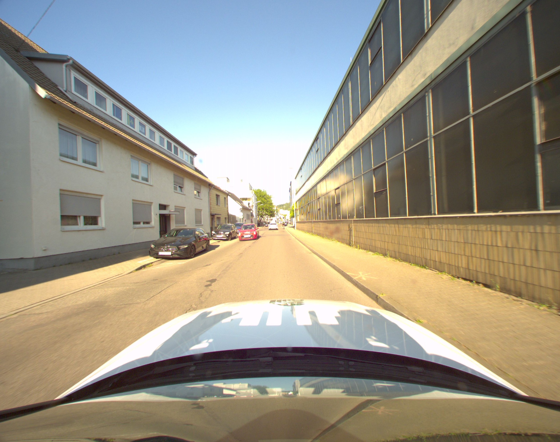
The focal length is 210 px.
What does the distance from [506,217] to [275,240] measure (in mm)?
15178

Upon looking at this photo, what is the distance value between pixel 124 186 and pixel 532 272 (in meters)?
15.3

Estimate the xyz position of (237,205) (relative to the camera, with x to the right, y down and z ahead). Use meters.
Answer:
(-9.24, -2.77, 41.87)

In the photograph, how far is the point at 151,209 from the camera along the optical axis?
14.0 meters

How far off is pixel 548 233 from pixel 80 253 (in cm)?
1385

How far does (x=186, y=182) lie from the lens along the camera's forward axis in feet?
62.9

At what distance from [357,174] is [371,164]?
1.96 metres

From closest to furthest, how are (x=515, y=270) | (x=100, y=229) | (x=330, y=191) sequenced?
(x=515, y=270) → (x=100, y=229) → (x=330, y=191)

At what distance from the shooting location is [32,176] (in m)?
7.36

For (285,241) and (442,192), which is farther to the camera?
(285,241)

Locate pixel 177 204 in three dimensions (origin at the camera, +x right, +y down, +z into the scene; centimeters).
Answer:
(-878, -125, 1730)

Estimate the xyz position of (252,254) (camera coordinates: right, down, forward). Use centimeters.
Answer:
(-149, 162, 983)

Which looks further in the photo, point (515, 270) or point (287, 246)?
point (287, 246)

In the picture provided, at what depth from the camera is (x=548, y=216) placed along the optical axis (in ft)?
9.61

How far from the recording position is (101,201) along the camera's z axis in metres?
10.2

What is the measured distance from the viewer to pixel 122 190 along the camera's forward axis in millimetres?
11356

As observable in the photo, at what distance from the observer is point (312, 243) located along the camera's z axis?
12783 millimetres

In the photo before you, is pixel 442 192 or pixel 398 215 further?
pixel 398 215

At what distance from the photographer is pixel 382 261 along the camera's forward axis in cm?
649

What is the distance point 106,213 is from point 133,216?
2001 mm

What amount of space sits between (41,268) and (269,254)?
8061 millimetres

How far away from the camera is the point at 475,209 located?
13.4ft

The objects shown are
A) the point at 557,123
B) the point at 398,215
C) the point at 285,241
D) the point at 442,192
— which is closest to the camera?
the point at 557,123
